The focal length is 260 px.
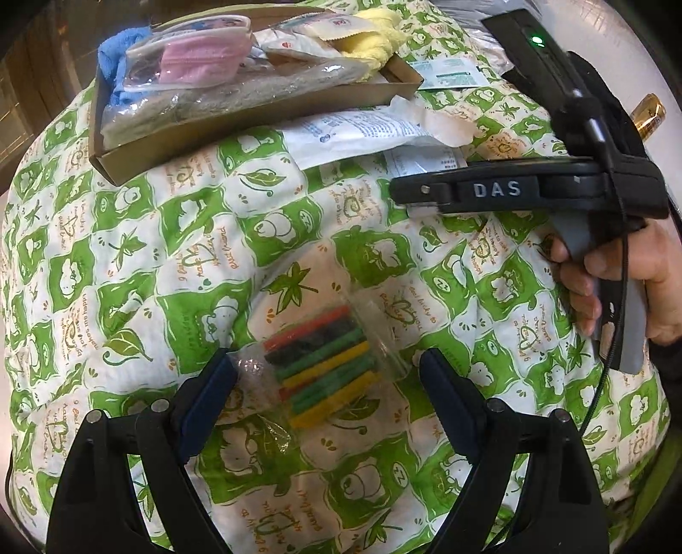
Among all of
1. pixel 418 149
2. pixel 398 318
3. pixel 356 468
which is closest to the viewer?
pixel 356 468

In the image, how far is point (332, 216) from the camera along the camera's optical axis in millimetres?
143

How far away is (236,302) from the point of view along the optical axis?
11.1 centimetres

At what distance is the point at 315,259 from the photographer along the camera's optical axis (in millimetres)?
129

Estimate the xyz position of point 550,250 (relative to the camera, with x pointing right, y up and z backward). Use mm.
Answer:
(152, 20, -132)

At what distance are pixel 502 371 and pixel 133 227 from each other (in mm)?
226

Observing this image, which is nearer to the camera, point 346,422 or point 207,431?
point 207,431

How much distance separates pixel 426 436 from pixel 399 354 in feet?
0.15

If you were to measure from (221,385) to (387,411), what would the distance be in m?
0.07

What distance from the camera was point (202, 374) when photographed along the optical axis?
84 mm

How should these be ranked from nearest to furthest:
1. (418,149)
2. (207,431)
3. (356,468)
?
(207,431), (356,468), (418,149)

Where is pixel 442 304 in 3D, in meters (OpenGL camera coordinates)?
(0.062, -0.014, -0.134)

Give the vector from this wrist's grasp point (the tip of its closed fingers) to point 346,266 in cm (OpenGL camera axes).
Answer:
(0.9, 4.1, -0.1)

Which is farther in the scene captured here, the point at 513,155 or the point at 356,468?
the point at 513,155

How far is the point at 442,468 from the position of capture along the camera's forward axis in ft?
0.31

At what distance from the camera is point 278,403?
97 millimetres

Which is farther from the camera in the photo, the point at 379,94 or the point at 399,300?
the point at 379,94

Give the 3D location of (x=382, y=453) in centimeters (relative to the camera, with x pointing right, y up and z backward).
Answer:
(2.4, -7.7, -9.7)

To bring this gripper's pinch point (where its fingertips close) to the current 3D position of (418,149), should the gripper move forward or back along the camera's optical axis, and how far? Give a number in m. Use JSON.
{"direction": "forward", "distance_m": 0.036}

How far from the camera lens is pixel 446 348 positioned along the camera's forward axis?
0.12m

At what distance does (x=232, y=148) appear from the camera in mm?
150

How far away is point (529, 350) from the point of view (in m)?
0.12

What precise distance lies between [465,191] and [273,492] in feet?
0.54

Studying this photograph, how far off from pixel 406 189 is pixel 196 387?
13.9 cm

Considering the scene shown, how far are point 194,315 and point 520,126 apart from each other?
30.7 cm

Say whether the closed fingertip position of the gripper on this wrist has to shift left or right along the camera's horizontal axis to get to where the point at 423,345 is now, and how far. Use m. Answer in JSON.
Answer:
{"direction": "right", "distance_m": 0.047}

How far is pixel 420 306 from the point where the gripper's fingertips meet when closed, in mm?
52
